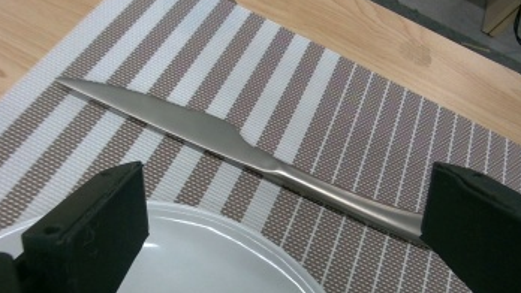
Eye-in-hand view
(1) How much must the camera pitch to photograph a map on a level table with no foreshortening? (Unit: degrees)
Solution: 28 degrees
